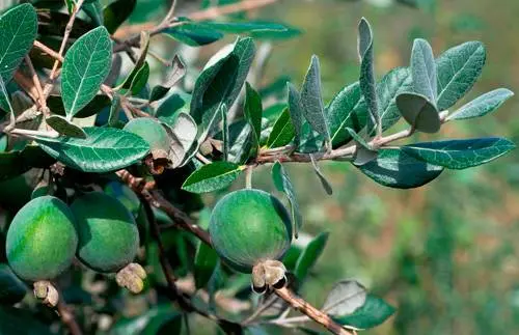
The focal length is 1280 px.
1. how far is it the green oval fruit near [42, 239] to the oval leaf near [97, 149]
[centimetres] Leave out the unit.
5.4
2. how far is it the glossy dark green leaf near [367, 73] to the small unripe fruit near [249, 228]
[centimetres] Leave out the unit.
10.0
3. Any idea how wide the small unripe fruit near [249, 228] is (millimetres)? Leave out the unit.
42
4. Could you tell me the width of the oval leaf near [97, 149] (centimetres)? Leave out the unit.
2.2
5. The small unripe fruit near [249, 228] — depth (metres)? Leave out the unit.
0.656
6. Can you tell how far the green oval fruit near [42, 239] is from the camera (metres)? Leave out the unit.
0.658
